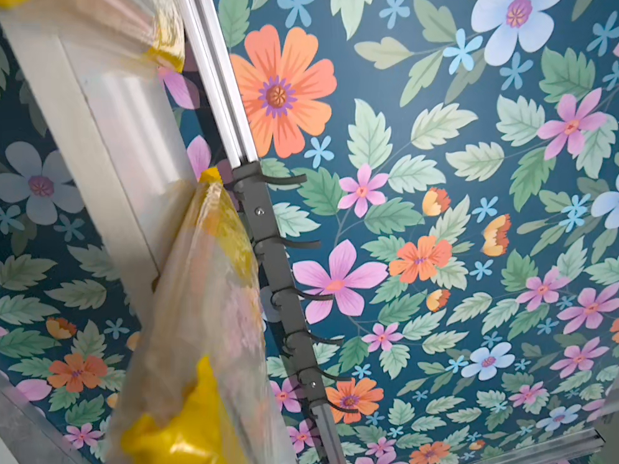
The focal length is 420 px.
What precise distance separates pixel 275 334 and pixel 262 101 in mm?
315

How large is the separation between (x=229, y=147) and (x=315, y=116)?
98 millimetres

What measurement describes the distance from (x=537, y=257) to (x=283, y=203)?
0.374 metres

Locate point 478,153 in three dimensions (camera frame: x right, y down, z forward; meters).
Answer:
(0.189, -0.081, 0.521)

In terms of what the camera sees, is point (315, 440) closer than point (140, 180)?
No

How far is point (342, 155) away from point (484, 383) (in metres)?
0.513

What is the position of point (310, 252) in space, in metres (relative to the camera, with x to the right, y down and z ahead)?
(-0.004, 0.027, 0.541)

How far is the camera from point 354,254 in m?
0.558

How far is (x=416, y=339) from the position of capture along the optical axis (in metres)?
0.667

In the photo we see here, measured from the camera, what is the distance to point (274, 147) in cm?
46.2

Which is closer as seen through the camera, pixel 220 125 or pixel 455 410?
pixel 220 125

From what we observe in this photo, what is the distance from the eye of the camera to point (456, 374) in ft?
2.414

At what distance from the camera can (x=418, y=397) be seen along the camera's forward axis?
750 mm

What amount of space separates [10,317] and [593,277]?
0.813 meters

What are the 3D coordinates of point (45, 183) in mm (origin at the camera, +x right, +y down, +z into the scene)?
(-282, -48, 417)

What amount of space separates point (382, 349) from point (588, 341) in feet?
1.193

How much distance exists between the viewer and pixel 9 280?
1.488ft

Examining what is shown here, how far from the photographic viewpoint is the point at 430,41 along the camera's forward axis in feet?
1.465

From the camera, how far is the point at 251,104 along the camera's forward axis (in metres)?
0.433

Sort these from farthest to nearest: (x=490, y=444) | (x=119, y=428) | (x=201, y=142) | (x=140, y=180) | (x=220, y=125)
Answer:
(x=490, y=444) → (x=201, y=142) → (x=220, y=125) → (x=140, y=180) → (x=119, y=428)

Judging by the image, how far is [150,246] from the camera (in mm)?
153

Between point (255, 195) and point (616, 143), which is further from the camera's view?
point (616, 143)

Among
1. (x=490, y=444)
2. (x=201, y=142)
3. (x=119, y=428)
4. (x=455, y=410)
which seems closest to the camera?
(x=119, y=428)
